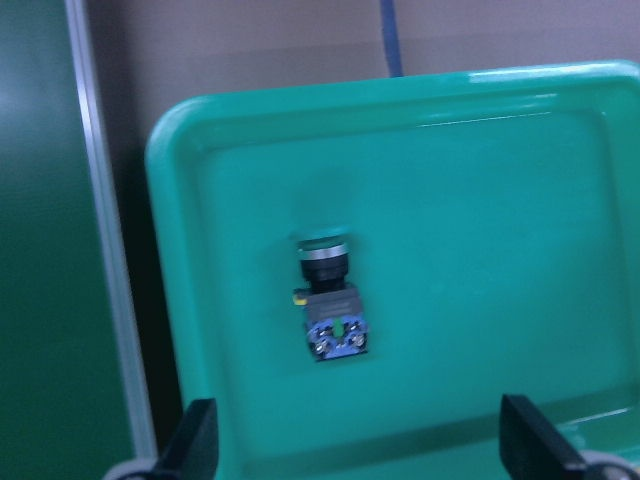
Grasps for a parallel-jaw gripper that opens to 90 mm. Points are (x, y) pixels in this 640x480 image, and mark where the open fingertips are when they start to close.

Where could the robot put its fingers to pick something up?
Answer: [[277, 308], [368, 284]]

